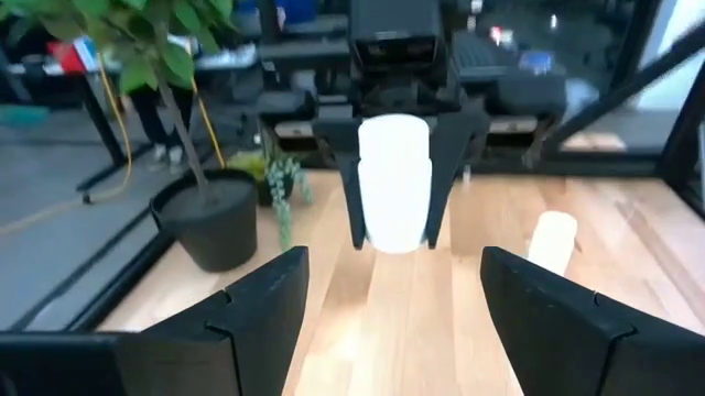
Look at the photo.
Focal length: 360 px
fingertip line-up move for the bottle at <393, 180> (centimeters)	right by 0.8; up by 0.5
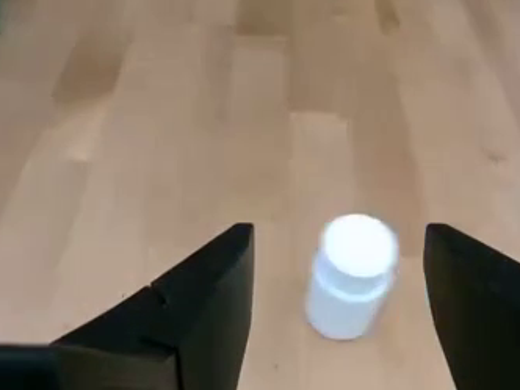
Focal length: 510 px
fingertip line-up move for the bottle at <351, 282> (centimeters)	right by 2.3; down by 7.9
